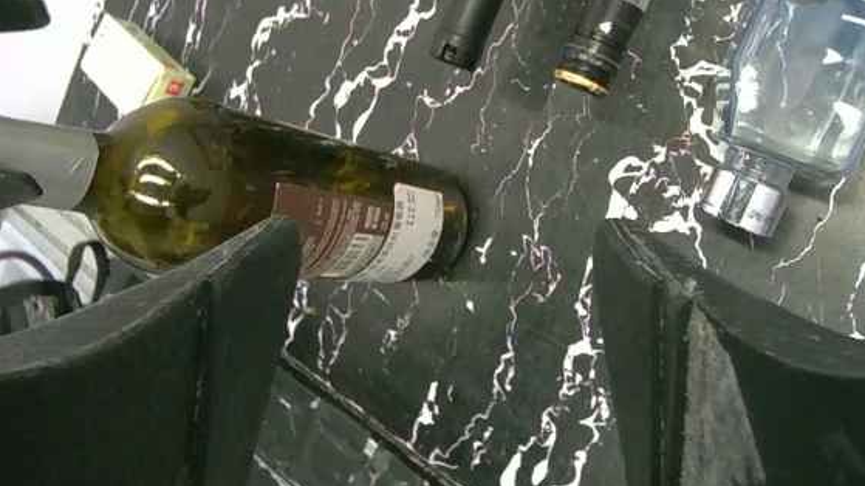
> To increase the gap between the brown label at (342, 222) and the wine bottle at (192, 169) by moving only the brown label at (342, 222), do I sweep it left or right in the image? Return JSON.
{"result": "right"}
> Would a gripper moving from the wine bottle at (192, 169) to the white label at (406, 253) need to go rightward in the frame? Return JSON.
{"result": "yes"}
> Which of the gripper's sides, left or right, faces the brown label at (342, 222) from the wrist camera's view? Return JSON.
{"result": "left"}
